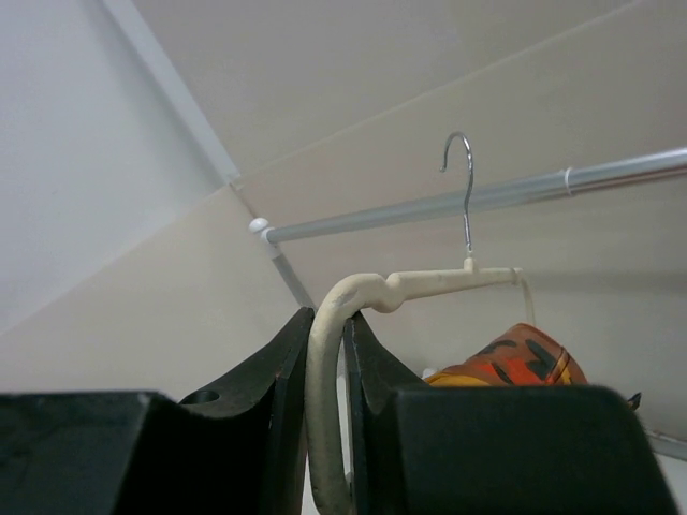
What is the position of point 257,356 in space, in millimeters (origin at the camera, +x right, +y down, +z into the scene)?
(-20, 22, 98)

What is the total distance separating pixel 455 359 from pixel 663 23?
616 mm

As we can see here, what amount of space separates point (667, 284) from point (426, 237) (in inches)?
12.40

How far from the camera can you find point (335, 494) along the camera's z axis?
0.375 ft

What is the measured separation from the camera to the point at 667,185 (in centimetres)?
40.9

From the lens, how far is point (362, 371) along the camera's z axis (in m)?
0.09

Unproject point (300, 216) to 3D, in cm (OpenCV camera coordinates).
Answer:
(-9.1, -8.9, 85.1)

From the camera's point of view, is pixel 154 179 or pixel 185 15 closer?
pixel 185 15

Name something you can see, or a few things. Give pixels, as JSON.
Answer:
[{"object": "hanger", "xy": [429, 283]}]

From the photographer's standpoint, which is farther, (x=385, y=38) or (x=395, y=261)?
(x=395, y=261)

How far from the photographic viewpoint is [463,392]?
0.03 meters

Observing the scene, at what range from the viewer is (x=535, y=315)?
0.62 m

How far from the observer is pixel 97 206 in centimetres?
78.8

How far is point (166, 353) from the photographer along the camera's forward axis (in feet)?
2.85

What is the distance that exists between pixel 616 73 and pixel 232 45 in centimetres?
57.6

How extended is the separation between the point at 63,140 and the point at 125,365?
0.43 m

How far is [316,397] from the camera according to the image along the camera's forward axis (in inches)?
4.66

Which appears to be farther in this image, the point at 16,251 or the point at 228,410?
the point at 16,251
